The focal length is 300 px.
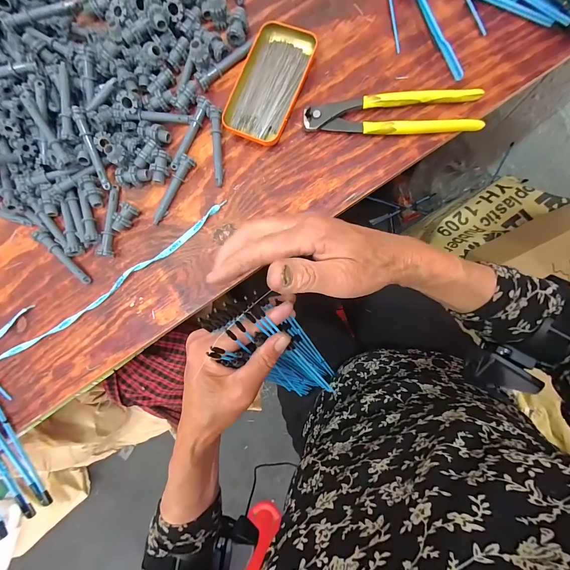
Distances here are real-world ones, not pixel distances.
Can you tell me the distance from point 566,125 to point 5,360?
1192 millimetres

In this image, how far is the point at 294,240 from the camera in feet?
0.70

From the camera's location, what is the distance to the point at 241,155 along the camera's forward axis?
38.4 cm

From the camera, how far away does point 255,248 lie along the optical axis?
0.701 feet

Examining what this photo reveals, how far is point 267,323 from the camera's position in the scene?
0.26m

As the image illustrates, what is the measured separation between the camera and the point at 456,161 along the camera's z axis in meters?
0.97

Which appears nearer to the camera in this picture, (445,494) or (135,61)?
(445,494)

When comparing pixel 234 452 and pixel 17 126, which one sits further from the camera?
pixel 234 452

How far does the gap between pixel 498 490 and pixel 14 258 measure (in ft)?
1.90

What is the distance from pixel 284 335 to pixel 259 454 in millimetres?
1031

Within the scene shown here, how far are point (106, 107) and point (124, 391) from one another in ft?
1.84

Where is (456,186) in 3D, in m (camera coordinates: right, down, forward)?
(0.585, -0.337, 1.012)

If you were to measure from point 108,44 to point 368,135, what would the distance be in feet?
1.15

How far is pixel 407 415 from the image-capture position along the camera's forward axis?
292 millimetres

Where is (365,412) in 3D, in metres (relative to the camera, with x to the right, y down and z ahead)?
(0.092, 0.146, 0.341)

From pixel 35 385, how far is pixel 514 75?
0.72m

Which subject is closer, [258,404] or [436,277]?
[436,277]

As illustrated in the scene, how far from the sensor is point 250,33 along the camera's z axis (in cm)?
39.2

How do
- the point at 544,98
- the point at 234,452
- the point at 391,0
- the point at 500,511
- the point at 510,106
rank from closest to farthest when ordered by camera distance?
the point at 500,511 → the point at 391,0 → the point at 544,98 → the point at 510,106 → the point at 234,452

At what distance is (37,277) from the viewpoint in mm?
408

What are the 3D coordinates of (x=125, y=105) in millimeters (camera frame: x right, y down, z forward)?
(-197, -222, 366)

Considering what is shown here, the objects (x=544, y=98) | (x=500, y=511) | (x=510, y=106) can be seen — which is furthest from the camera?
(x=510, y=106)

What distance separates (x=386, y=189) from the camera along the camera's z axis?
108.7 centimetres
